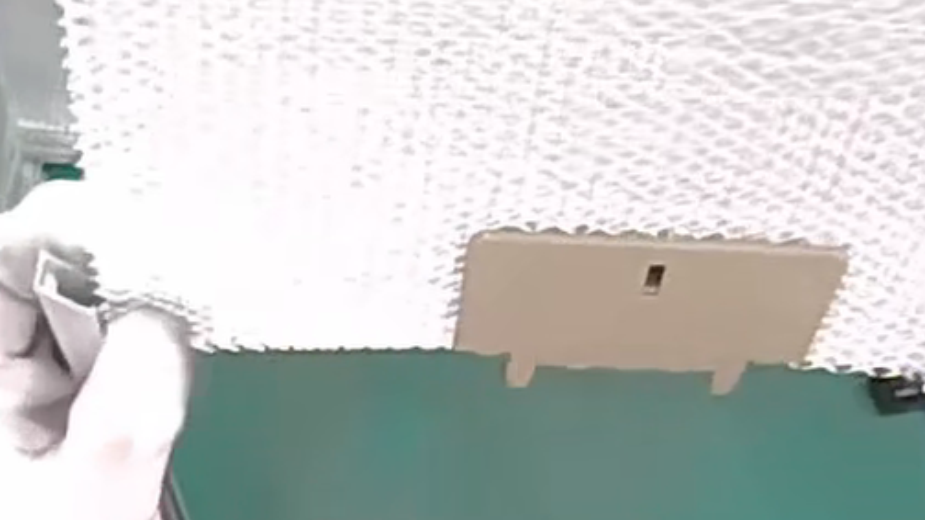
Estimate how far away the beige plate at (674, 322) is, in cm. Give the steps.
Opposite edges: (459, 300), (826, 315)
True span ≈ 8.7 cm
Apparent span = √((826 − 459)² + (315 − 300)²) = 367 px
Focal length ≈ 1310 px
Distance = focal length × true span ÷ apparent span = 1310 × 8.7 ÷ 367 = 31.1 cm
